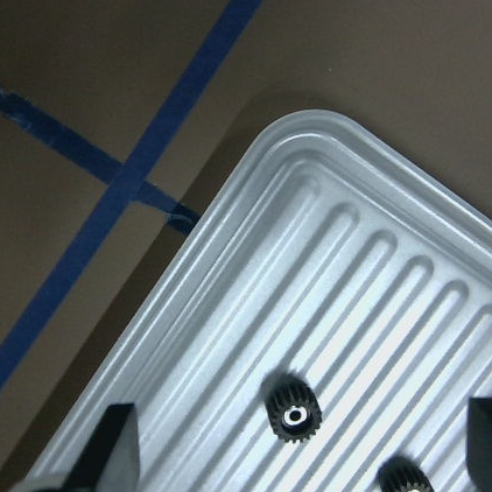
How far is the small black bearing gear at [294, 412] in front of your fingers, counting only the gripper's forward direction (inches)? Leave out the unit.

2.5

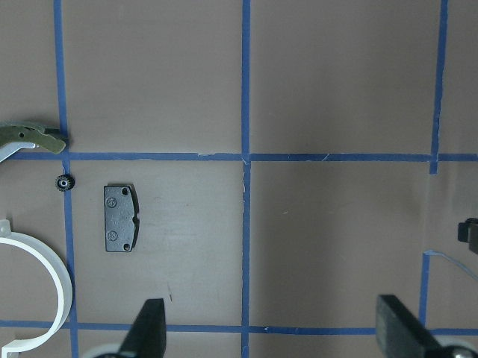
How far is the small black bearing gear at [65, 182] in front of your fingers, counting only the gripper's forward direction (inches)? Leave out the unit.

11.7

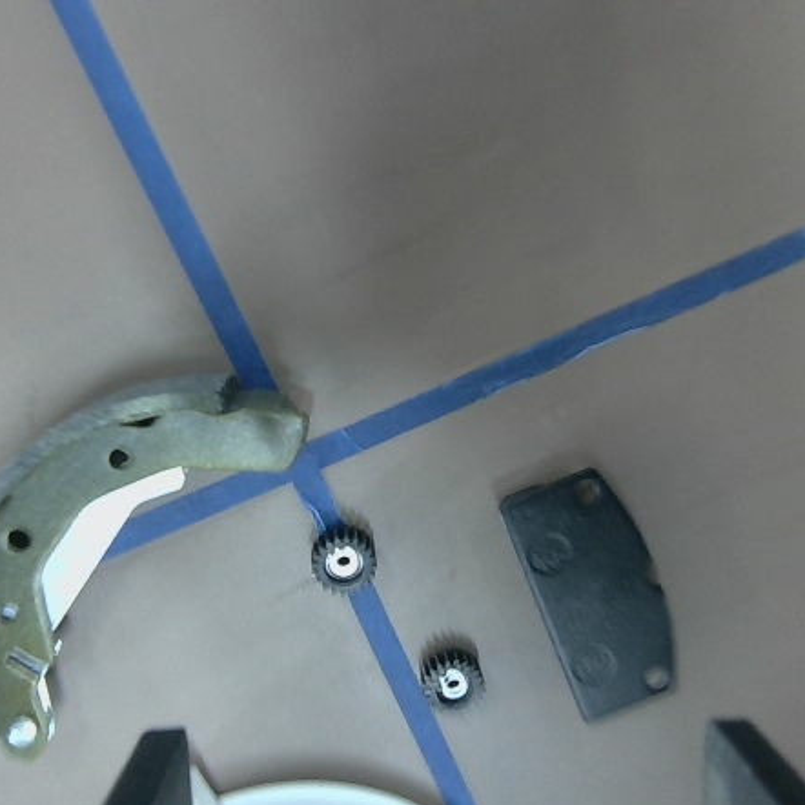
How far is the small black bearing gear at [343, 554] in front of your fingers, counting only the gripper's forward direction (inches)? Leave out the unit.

5.1

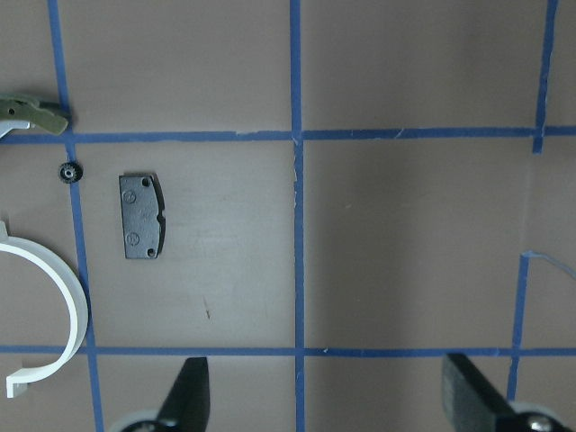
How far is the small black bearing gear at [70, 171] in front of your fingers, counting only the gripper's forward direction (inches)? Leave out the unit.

11.1

